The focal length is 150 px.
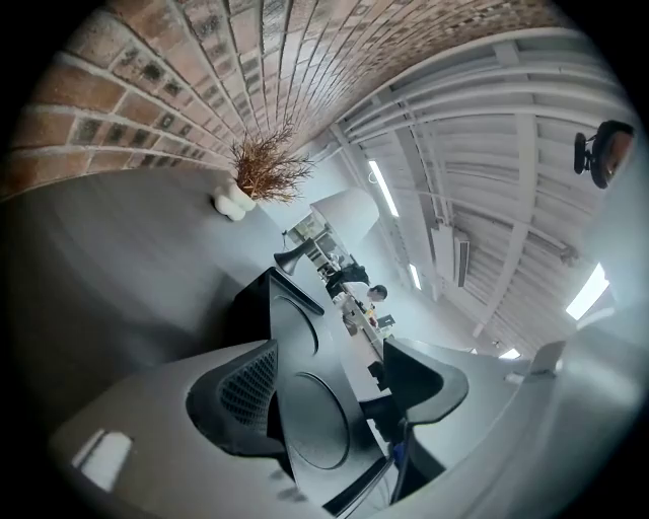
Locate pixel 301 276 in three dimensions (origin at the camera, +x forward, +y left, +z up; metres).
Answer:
(0.641, 0.112, -0.064)

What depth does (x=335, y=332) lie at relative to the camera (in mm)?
505

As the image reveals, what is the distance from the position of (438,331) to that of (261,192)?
4.853 meters

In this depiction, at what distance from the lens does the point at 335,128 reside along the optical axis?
2.374 m

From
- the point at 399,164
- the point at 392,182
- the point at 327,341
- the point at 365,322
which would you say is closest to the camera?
the point at 327,341

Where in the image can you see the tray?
(303, 405)

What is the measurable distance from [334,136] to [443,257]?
3.287 m

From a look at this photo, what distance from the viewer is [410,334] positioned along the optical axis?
12.019 feet

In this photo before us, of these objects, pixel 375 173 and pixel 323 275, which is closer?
pixel 375 173

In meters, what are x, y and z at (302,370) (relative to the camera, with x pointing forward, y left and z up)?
(0.121, 0.023, -0.100)

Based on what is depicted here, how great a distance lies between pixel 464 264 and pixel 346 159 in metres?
3.096

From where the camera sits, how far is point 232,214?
0.356 meters

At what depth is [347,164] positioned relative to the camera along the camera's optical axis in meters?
2.982

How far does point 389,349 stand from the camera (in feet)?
0.319

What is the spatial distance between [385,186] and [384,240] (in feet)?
6.264

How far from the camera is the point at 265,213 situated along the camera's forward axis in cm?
80.2

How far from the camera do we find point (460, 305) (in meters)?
3.333

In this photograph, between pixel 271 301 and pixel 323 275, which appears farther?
pixel 323 275
